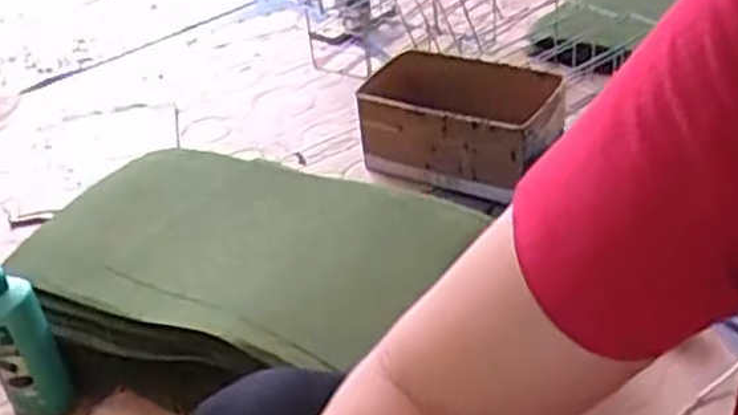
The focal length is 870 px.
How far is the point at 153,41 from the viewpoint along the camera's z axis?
1880 millimetres

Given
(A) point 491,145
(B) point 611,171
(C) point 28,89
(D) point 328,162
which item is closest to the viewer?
(B) point 611,171

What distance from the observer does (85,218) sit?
112.6cm

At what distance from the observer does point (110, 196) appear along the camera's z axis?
1.16 metres

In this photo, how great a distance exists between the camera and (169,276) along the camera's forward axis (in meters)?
1.03

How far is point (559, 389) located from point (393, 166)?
0.99 m

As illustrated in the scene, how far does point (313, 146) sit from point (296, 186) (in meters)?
0.33

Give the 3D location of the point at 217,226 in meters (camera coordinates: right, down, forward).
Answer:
(-0.193, 0.024, 1.102)

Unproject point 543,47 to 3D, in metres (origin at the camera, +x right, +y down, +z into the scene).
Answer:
(0.316, -0.291, 1.592)

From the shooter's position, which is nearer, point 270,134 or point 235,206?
point 235,206

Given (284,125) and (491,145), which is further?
(284,125)

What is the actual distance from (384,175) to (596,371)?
40.43 inches

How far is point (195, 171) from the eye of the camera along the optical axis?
1207 mm

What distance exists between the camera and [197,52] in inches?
72.16

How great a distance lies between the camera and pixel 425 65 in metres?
1.40

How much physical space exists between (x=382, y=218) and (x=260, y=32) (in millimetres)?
901

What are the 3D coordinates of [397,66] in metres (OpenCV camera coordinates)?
(0.046, -0.227, 1.409)

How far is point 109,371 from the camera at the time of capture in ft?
3.36

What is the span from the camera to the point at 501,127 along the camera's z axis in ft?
4.10

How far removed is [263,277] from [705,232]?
81.1 cm

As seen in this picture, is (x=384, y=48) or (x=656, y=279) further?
(x=384, y=48)

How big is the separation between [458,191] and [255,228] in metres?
0.38

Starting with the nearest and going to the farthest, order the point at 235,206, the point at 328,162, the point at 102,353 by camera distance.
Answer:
the point at 102,353 < the point at 235,206 < the point at 328,162
